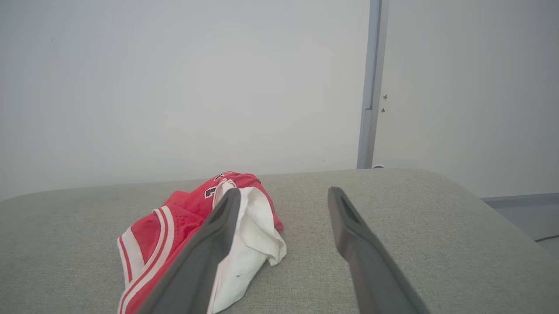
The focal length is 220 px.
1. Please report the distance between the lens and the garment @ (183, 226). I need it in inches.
The z-distance from the camera to the garment @ (183, 226) is 10.7 in.
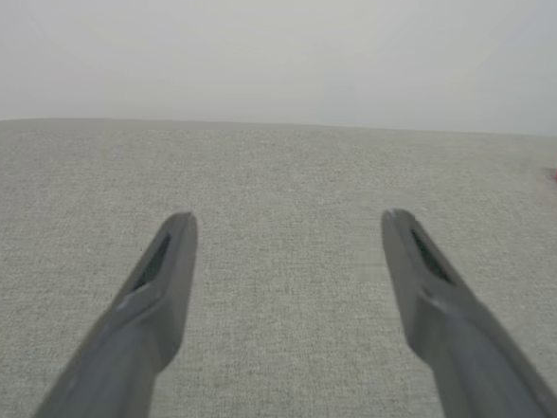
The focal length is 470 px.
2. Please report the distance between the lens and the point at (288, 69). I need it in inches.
The z-distance from the camera to the point at (288, 69) is 24.1 in.
